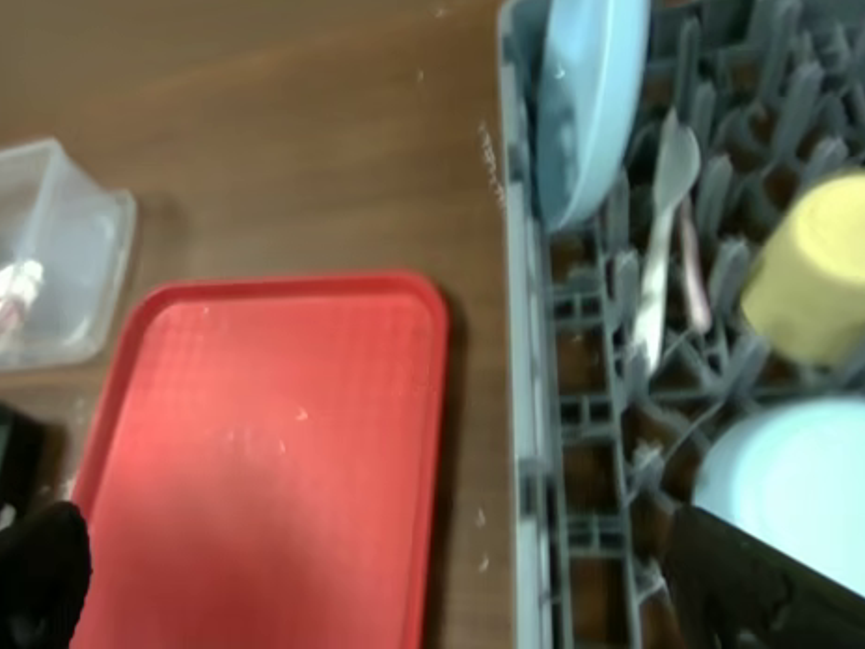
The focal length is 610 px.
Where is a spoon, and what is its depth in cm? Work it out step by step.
Pixel: (677, 161)
Endpoints: (645, 362), (684, 126)
Apparent size = sqrt((684 - 645)^2 + (362 - 126)^2) = 239 px
Physical size: about 14.9 cm
Depth = focal length * physical size / apparent size = 610 * 14.9 / 239 = 38.0 cm
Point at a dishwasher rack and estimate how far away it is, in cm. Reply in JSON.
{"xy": [815, 69], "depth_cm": 32.2}
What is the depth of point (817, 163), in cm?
31.4
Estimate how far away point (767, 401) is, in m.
0.34
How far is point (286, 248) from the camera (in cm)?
52.6
